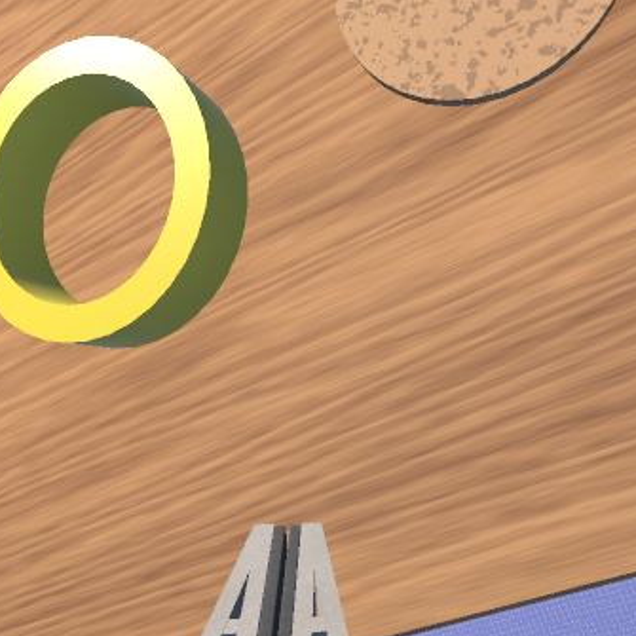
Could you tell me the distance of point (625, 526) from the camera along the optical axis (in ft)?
0.493

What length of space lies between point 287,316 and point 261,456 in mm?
46

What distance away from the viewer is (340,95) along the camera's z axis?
19.6cm

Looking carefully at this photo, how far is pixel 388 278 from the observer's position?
0.599 feet

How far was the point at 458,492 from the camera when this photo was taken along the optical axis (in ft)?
0.548

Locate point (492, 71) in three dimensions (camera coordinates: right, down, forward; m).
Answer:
(0.050, -0.070, 0.175)

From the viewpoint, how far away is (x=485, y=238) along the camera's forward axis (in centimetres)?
17.3

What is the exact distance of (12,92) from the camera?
215 mm

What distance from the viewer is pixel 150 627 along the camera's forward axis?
0.198 metres

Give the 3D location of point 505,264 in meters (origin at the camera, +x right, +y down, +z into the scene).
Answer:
(0.054, -0.015, 0.170)

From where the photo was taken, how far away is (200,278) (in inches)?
7.56

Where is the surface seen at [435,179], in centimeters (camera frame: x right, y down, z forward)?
(3.6, -4.1, 18.1)

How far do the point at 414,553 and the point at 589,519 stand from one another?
0.049m

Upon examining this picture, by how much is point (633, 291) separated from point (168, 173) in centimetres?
15.6

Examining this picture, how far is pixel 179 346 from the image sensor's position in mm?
207
